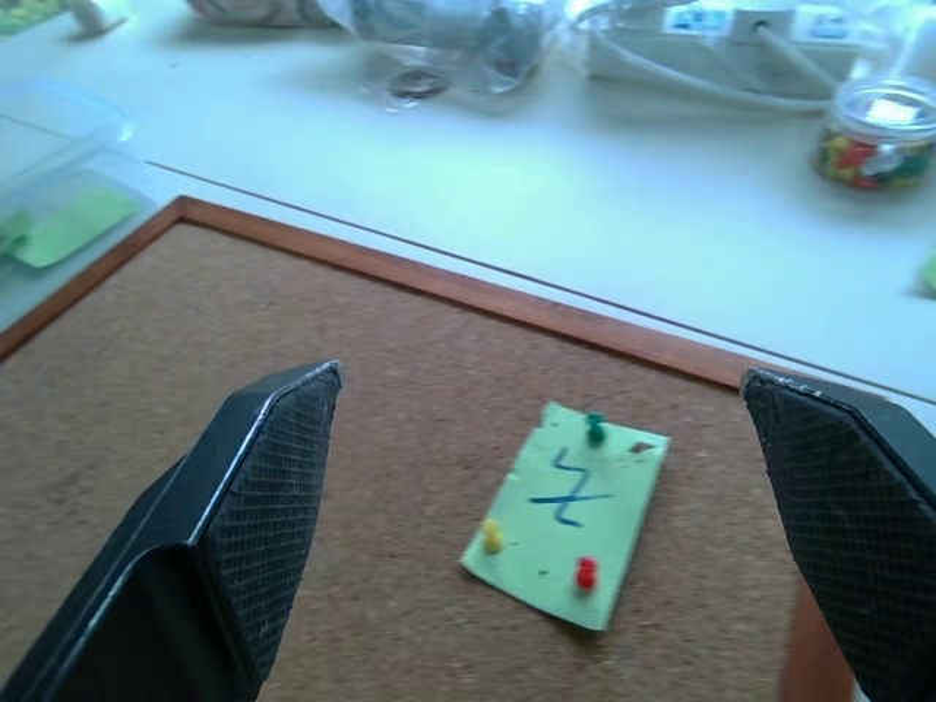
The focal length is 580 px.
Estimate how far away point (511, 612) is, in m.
0.184
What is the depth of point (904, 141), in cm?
26.8
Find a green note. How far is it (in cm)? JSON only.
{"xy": [574, 497], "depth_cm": 20.6}
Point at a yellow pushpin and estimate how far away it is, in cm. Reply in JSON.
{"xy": [492, 534], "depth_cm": 19.8}
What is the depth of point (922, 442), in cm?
6.5
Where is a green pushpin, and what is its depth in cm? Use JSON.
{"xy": [595, 432], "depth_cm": 21.9}
